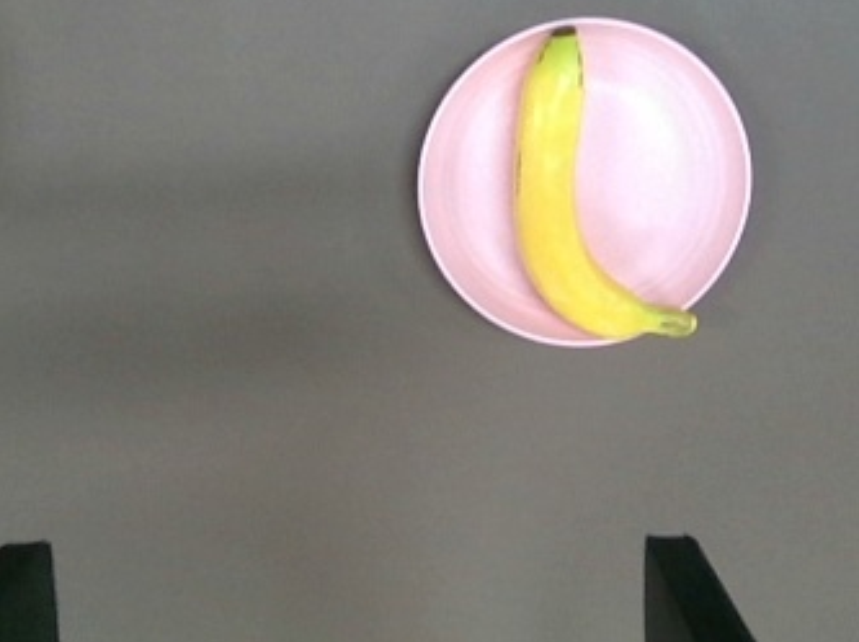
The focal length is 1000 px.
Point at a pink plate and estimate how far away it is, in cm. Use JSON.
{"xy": [664, 181], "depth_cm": 61.0}
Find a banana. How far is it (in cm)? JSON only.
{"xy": [561, 266], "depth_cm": 58.9}
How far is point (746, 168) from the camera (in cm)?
59.4
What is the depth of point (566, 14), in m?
0.596
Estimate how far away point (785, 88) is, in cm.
60.4
